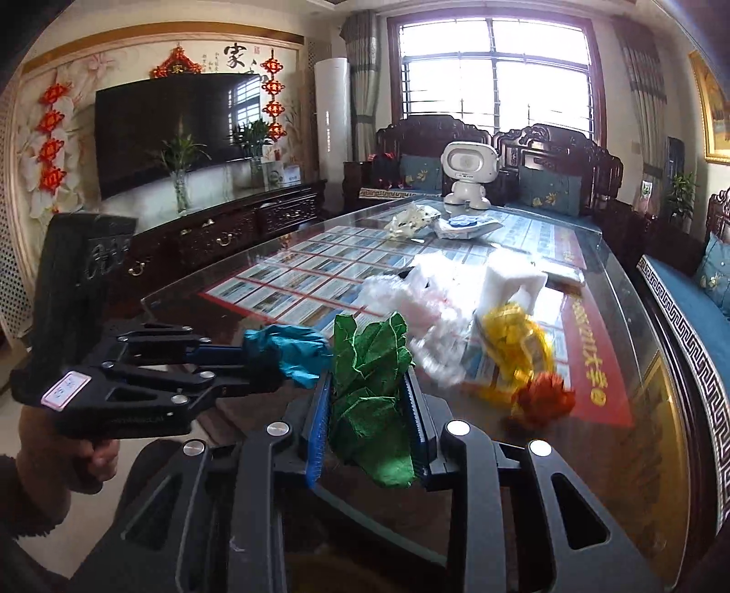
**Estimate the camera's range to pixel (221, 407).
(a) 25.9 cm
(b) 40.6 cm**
(a) 25.9 cm

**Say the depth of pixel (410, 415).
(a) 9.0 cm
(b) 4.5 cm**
(a) 9.0 cm

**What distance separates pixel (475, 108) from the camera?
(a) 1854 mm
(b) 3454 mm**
(a) 1854 mm

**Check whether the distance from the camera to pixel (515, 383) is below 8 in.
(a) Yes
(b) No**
(b) No

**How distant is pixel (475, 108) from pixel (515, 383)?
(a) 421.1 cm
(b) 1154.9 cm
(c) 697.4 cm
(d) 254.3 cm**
(d) 254.3 cm

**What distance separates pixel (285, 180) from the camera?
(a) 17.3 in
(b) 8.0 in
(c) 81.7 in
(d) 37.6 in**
(c) 81.7 in

